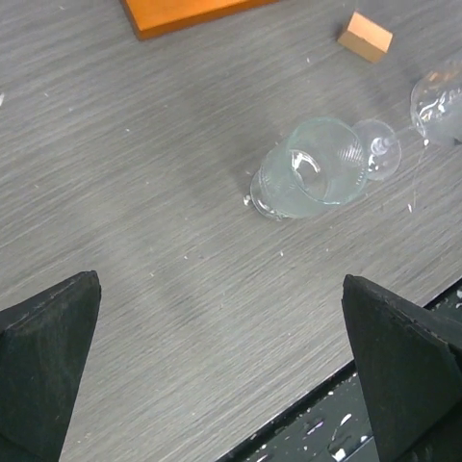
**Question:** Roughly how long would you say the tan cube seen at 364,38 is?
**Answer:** 0.05 m

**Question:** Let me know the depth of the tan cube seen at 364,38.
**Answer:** 0.44 m

